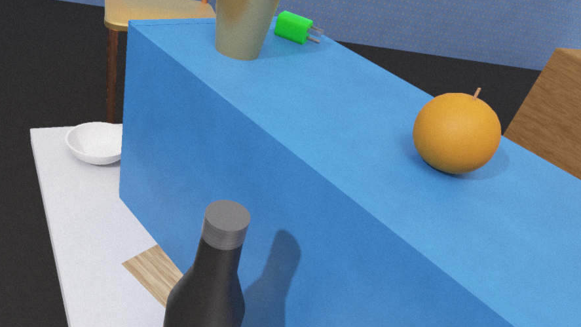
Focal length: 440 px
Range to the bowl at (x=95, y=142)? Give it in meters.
It's roughly 0.68 m from the lens.
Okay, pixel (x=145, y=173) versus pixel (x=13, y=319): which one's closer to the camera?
Going with pixel (x=145, y=173).
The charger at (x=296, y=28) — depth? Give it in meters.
The charger at (x=296, y=28) sits about 0.55 m away.
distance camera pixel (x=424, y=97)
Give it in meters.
I'd say 0.52 m.
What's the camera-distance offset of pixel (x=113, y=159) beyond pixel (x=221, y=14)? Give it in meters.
I'd say 0.19 m.
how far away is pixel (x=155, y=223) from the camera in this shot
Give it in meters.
Roughly 0.55 m from the viewpoint.
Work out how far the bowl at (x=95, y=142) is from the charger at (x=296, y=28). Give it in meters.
Roughly 0.36 m in a straight line.
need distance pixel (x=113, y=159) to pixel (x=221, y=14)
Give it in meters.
About 0.30 m.
